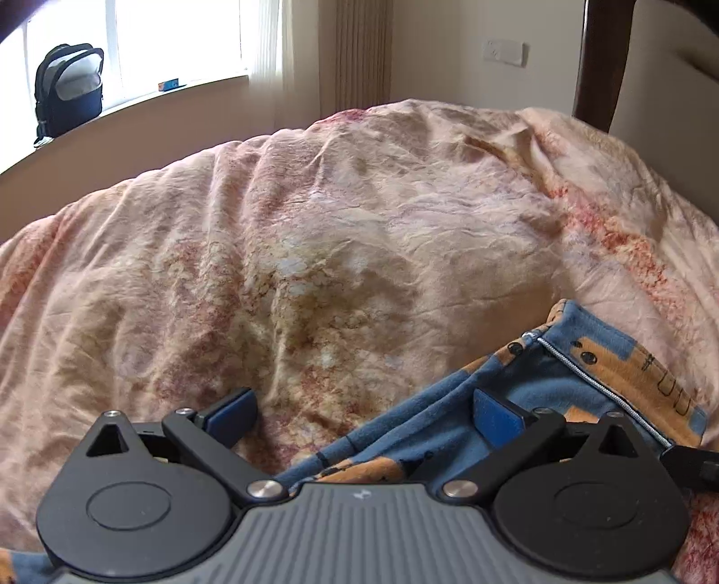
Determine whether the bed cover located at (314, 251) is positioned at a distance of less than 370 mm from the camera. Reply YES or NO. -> YES.
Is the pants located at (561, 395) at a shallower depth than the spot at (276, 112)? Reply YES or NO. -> YES.
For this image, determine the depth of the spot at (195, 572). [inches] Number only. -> 1.4
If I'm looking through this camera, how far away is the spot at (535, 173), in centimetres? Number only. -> 32.2
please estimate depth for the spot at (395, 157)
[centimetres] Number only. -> 27.8
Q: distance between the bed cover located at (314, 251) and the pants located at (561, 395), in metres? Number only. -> 0.150
